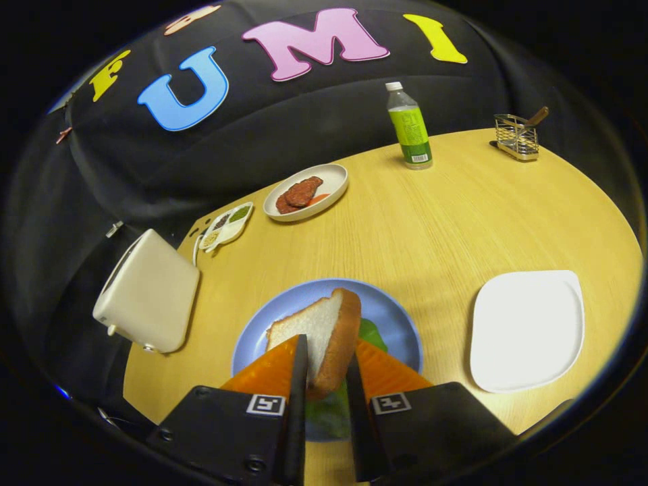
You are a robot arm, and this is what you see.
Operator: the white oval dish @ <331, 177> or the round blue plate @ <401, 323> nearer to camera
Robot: round blue plate
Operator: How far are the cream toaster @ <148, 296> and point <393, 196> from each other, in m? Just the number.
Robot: 0.450
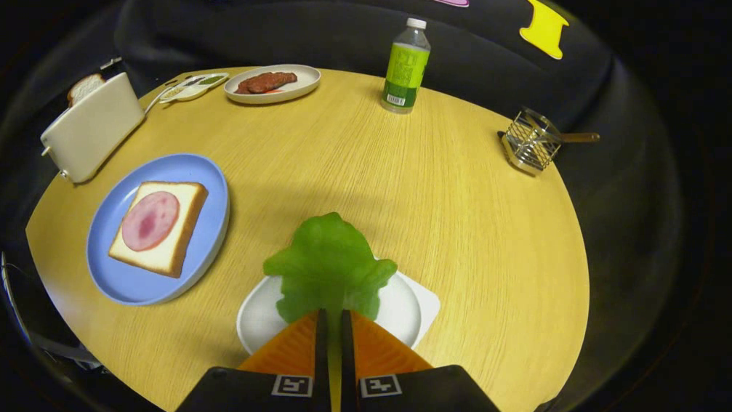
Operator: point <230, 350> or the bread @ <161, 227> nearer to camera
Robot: point <230, 350>
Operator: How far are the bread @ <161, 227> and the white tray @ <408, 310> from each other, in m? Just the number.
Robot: 0.243
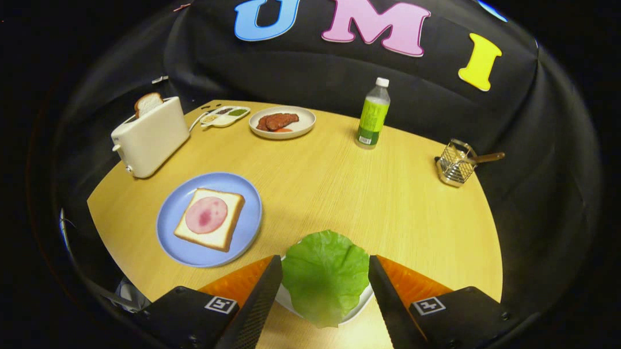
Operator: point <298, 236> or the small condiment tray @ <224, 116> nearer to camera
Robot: point <298, 236>
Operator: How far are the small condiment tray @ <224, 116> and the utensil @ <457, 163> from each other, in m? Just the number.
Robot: 0.727
